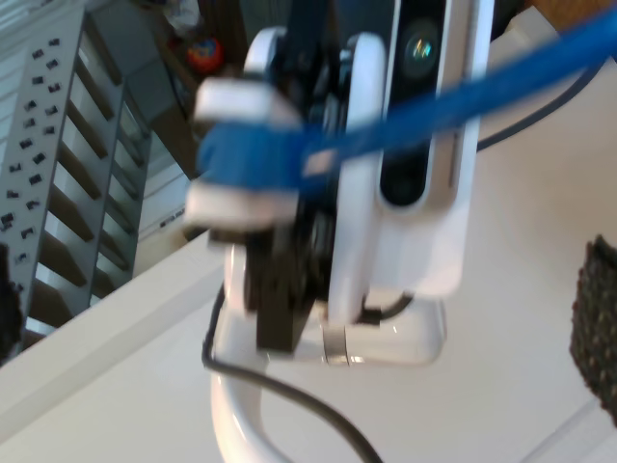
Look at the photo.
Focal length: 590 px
**Question:** how much further is the surface at (64,82) than the surface at (576,173) from the cam
Don't use digits.
**Answer:** one hundred sixty-three centimetres

**Question:** Can you see whether the surface at (56,50) or the surface at (438,420) is farther from the camera?
**Answer:** the surface at (56,50)

**Question:** Tell me how far into the scene the surface at (453,384) sits, measured from the camera. Don't use digits.
**Answer:** one hundred thirty-seven centimetres

**Question:** distance from the surface at (453,384) to the surface at (132,322)? Don't use digits.
**Answer:** eighty-two centimetres

